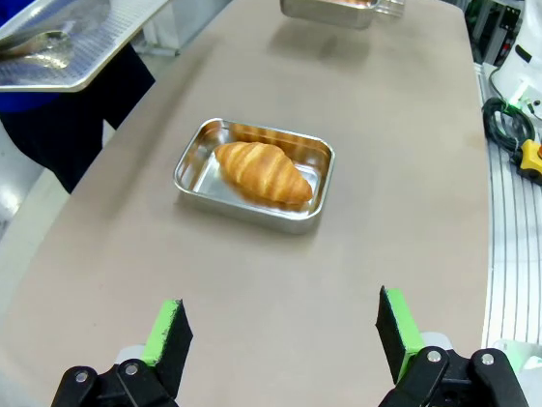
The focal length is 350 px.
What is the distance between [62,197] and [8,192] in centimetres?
41.1

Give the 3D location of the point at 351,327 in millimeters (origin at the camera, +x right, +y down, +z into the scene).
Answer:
(90, 140, 374)

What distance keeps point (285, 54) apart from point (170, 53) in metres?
1.84

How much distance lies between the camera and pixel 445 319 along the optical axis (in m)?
0.37

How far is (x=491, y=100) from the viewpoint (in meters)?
0.74

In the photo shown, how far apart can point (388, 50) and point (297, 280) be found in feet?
1.76

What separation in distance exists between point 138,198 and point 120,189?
0.116 ft

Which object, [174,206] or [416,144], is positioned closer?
[174,206]

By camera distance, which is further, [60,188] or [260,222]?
[60,188]

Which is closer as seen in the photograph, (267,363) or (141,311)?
(267,363)

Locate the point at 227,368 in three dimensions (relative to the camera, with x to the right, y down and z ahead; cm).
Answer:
(-4.7, 17.8, 34.9)

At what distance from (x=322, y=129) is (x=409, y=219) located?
19.6cm

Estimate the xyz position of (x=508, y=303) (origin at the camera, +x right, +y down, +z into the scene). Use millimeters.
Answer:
(425, 180, 510)

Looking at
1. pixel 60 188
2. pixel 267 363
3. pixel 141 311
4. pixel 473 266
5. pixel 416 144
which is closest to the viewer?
pixel 267 363

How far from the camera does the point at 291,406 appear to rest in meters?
0.33

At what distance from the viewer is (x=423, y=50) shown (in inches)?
26.56

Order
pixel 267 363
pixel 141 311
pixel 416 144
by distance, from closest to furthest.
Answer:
pixel 267 363
pixel 141 311
pixel 416 144

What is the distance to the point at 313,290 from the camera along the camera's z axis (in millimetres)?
398

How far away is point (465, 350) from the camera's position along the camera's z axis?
350mm

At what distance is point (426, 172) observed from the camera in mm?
493

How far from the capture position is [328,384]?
0.34 meters

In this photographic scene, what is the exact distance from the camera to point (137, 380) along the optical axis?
0.09 metres

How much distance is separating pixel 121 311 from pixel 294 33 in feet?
2.05
